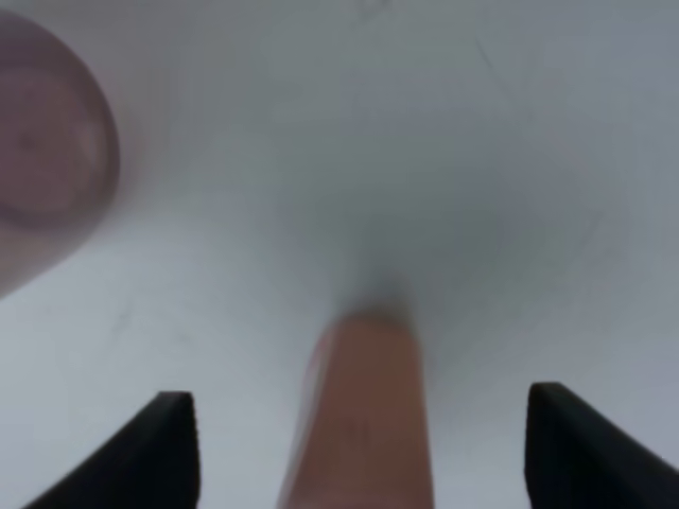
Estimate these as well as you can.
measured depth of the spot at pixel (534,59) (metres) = 0.163
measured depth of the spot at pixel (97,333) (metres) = 0.186
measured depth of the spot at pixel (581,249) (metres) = 0.173
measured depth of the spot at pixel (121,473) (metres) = 0.102
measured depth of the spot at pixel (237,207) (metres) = 0.175
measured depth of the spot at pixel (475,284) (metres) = 0.177
